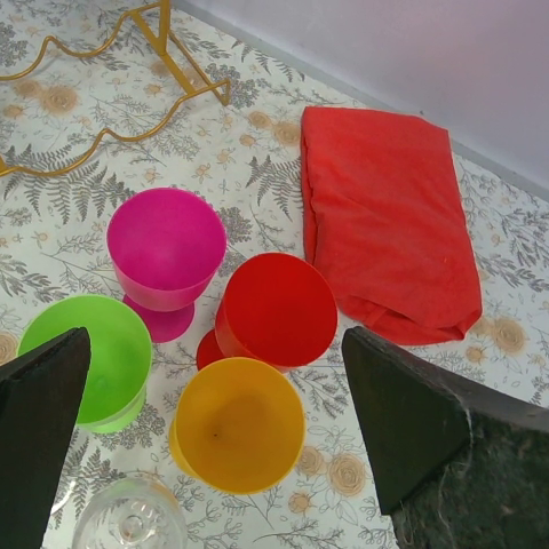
Which half of the picture (right or left) would you mask so that the red cloth @ [387, 239] stays visible? -> left
Which side of the image centre has room free of the pink cup, left or right? -> right
Would a rule saying the gripper must be to the left of the pink cup, in the camera's view, be satisfied? -> no
